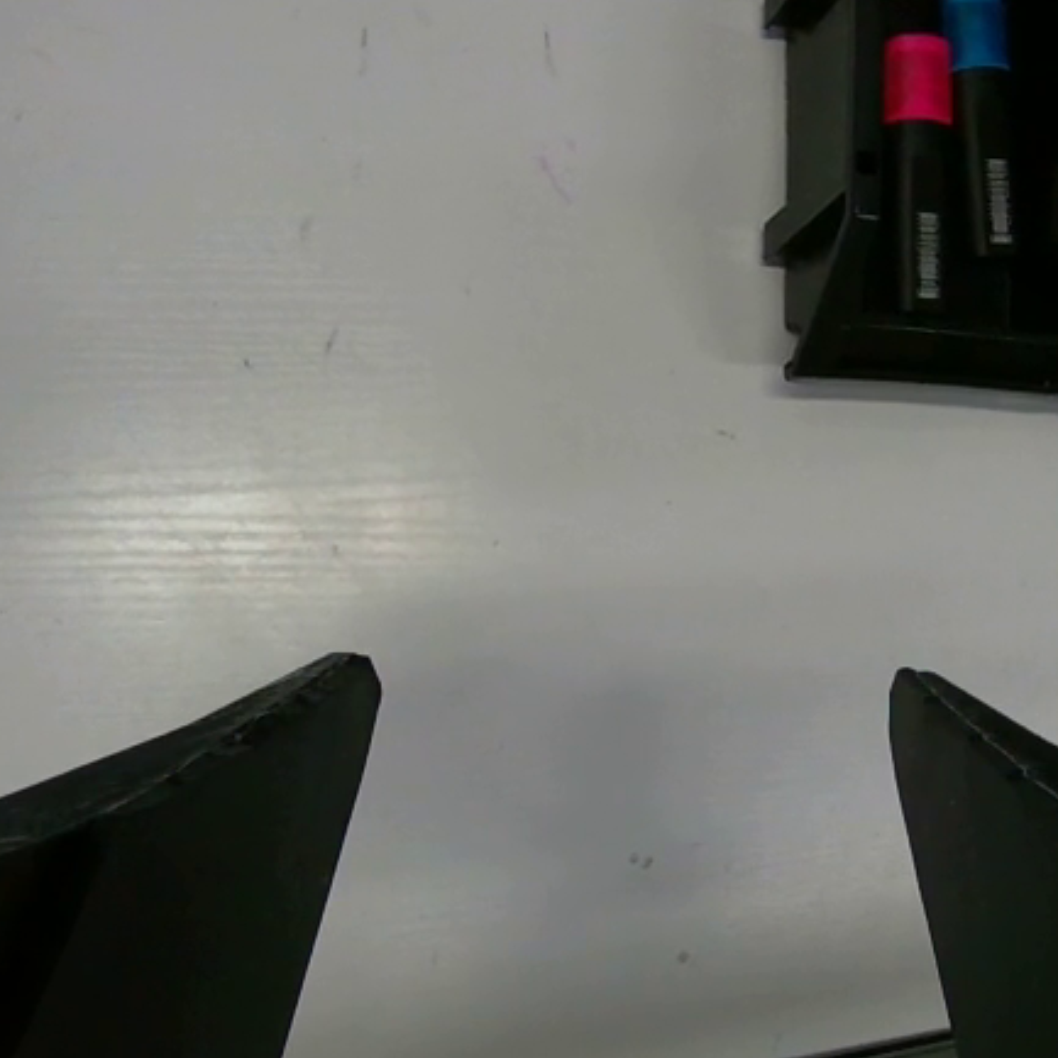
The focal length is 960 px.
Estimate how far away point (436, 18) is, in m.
0.33
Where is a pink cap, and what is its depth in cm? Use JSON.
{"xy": [917, 62], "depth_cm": 36.7}
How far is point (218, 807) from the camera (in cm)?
10.1
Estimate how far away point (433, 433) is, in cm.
33.3
